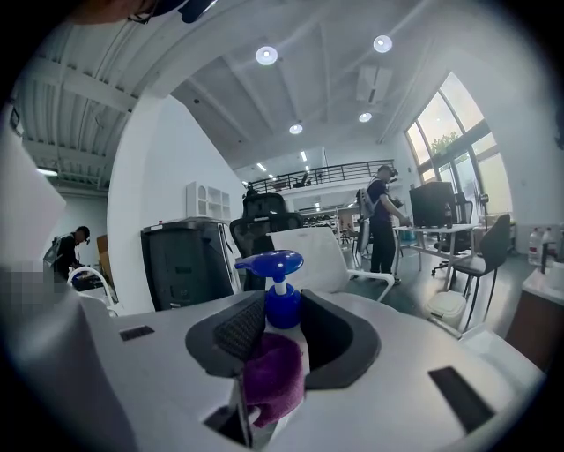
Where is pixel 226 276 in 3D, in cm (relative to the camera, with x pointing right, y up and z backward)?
(-47.1, -43.3, -103.6)

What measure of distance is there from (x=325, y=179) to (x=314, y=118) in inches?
103.77

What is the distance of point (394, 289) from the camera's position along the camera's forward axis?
4.232 ft

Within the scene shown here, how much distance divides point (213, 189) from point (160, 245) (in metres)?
1.972

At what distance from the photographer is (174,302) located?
70.7cm

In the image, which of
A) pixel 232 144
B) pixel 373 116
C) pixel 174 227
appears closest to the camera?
pixel 174 227

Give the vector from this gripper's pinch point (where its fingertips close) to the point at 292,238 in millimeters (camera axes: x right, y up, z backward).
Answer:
(61, -26, -667)

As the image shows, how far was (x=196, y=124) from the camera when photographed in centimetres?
217.8

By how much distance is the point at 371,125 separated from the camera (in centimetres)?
434.2

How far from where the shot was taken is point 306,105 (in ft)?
12.966

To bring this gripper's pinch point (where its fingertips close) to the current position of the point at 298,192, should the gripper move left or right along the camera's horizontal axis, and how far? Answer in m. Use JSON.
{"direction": "right", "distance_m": 0.656}

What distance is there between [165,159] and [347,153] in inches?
246.04

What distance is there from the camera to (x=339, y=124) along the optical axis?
15.497 ft

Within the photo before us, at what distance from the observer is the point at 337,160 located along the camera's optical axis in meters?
5.235

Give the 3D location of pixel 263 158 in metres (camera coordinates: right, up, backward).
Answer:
(-0.884, 2.981, -5.553)

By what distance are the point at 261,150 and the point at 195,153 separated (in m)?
3.908

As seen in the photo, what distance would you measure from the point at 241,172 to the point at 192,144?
156.87 inches

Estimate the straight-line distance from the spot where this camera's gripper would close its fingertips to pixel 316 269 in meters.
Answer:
0.705

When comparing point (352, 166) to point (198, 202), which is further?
point (352, 166)

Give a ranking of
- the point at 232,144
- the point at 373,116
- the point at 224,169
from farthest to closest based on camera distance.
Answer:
the point at 232,144
the point at 373,116
the point at 224,169

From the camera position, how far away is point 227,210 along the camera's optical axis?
2826 mm

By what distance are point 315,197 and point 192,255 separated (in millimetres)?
5415

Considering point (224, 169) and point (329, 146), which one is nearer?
point (224, 169)

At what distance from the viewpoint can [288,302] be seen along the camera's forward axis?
3.63 inches

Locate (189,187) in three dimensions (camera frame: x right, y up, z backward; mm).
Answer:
(-1654, 665, -2025)

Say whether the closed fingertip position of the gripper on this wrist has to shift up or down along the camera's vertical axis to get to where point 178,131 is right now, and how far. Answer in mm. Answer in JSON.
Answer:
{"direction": "up", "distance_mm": 1766}

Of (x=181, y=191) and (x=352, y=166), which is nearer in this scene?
(x=181, y=191)
